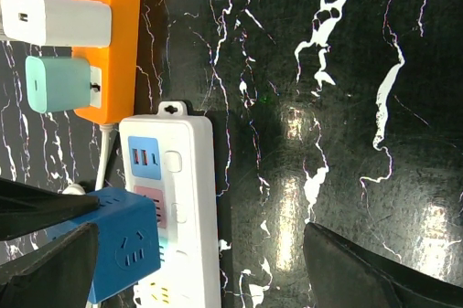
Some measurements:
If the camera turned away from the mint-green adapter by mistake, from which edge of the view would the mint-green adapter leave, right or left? left
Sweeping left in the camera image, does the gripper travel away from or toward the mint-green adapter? toward
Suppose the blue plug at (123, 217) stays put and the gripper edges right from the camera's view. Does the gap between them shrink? no
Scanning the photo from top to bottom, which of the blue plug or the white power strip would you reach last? the blue plug
